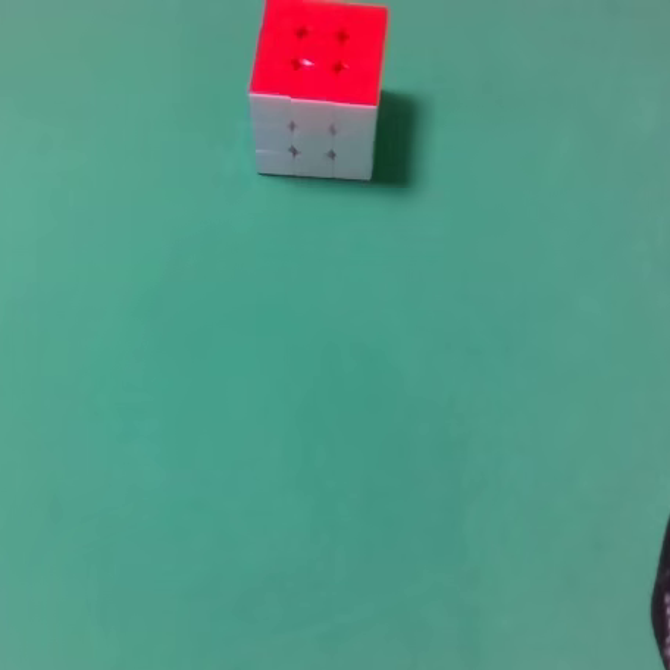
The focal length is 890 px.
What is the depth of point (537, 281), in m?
0.402
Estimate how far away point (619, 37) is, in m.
0.459
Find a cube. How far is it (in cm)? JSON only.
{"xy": [319, 55], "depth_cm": 39.0}
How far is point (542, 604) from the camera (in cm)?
34.5
